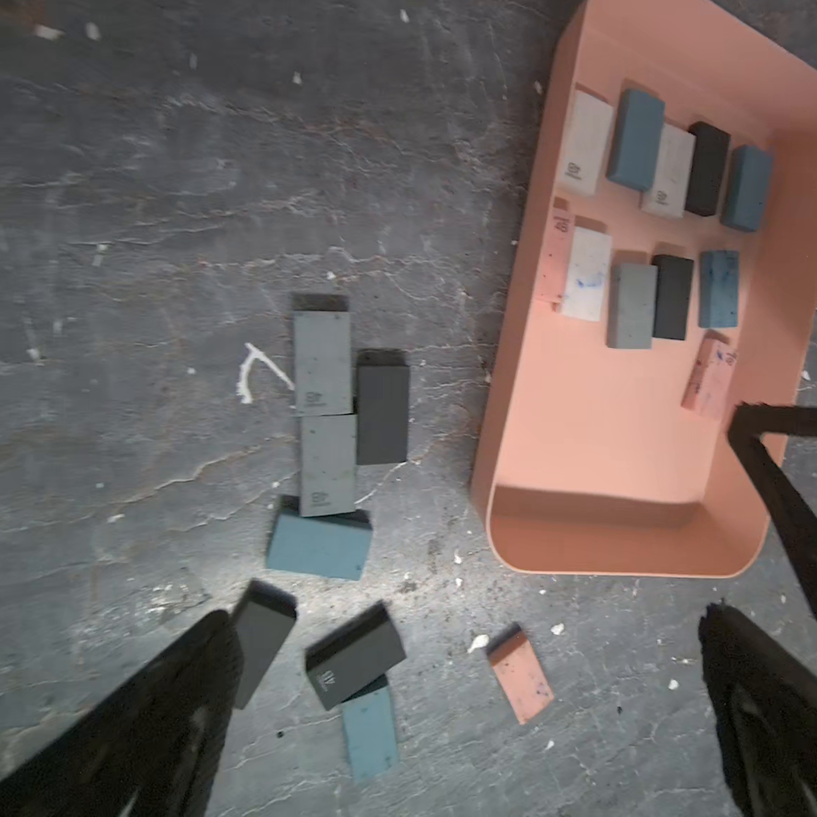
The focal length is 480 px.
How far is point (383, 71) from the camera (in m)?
0.215
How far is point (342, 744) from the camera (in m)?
0.246
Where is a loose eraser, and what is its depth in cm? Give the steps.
Pixel: (320, 366)
Edge pixels: (321, 294), (326, 415)
Size in pixels = sqrt((326 - 321)**2 + (415 - 294)**2) = 121 px
True size ~ 5.2 cm
Distance from the camera = focal length * true size / size in pixels = 480 * 5.2 / 121 = 20.6 cm
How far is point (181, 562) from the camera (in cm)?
20.9
